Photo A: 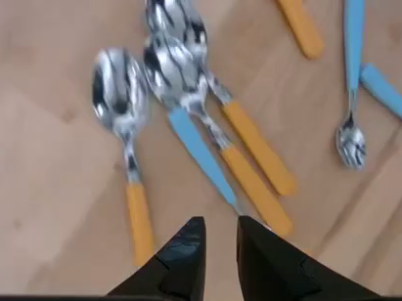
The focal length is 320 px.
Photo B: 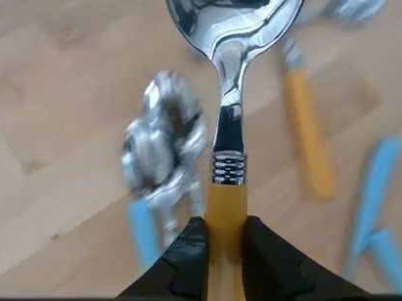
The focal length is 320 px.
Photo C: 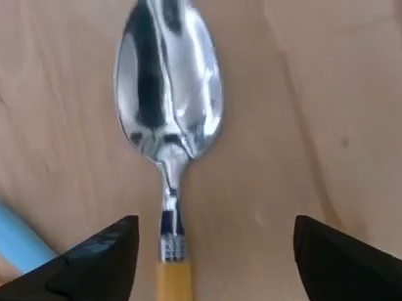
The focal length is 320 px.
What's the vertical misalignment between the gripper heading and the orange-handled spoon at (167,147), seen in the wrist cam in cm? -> up 2.6 cm
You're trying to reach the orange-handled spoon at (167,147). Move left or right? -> left
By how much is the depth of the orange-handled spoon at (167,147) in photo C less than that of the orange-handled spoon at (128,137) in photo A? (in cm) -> 12.4 cm
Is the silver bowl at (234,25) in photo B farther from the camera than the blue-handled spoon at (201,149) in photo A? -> no
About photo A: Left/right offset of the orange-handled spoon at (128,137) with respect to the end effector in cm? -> left 5.6 cm
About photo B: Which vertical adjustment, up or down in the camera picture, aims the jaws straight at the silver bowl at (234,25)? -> up
